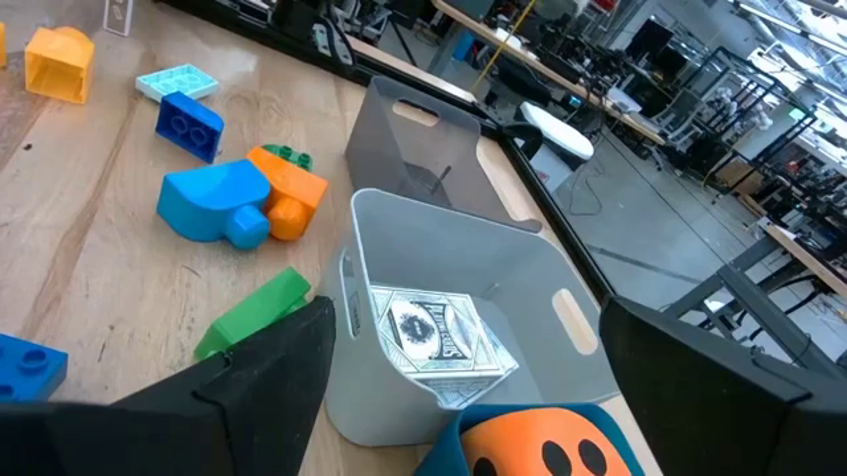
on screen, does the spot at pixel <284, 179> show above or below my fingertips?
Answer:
Above.
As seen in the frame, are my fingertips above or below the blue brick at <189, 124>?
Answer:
Below.
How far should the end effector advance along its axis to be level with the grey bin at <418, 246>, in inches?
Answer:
8.0 inches.
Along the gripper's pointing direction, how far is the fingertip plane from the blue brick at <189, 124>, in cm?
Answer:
23.5 centimetres.
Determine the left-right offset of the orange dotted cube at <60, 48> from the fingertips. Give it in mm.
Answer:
263 millimetres to the left.
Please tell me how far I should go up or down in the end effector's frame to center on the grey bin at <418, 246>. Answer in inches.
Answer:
2.4 inches down.
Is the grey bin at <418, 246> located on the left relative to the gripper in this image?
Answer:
Yes.
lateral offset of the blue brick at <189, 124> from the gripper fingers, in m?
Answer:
0.189 metres to the left.
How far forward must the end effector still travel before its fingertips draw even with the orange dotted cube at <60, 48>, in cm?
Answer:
22.4 centimetres.
